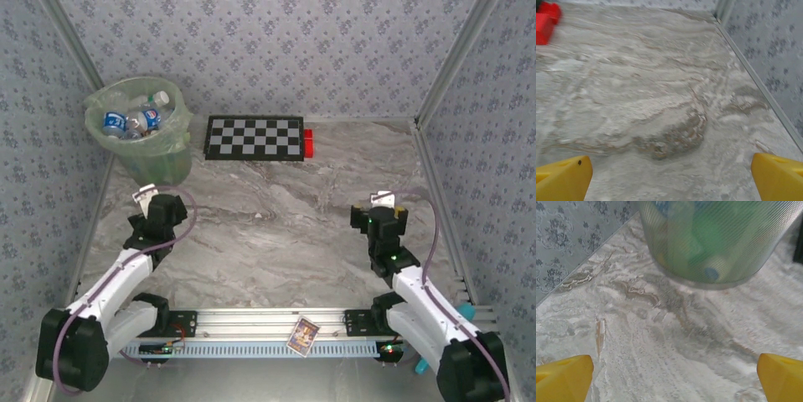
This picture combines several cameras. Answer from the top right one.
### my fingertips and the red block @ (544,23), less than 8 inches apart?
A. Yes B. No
B. No

